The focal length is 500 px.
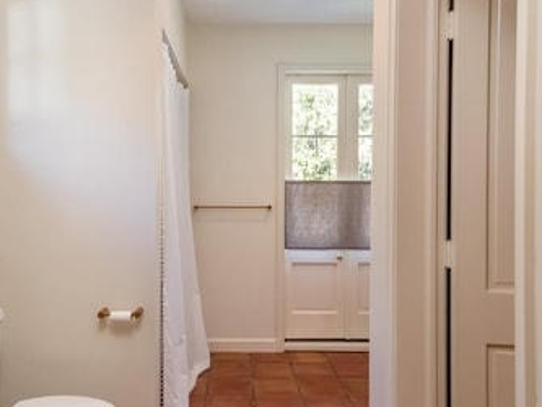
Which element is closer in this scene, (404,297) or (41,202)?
(404,297)

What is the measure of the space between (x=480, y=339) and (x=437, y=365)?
154 millimetres

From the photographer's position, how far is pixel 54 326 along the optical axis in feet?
7.27

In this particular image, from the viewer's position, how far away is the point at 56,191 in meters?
2.22

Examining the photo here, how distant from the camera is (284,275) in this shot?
3.88 metres

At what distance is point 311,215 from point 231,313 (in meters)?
0.98

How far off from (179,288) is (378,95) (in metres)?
1.47

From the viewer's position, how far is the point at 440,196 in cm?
158

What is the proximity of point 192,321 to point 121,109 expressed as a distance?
5.03 ft

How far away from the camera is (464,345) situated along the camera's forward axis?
1.57 m

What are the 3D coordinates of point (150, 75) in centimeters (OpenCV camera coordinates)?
(-56, -59, 226)

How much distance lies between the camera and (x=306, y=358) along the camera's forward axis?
3.74 metres

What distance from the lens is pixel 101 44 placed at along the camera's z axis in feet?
7.34

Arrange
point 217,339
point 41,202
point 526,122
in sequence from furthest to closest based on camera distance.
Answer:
point 217,339 > point 41,202 > point 526,122

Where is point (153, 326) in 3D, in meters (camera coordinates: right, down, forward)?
(-0.55, 0.58, 2.28)

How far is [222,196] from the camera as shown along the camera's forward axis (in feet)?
12.5

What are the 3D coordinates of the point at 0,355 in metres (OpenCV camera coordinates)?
(-1.25, 0.70, 2.19)

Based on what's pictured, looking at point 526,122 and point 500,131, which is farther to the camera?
point 500,131

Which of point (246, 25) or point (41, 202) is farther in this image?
point (246, 25)

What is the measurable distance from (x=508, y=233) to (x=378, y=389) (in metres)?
0.70

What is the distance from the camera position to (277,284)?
12.6 feet

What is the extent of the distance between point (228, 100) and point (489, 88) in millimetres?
2503

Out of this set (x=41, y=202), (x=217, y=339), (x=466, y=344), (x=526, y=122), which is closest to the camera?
(x=526, y=122)
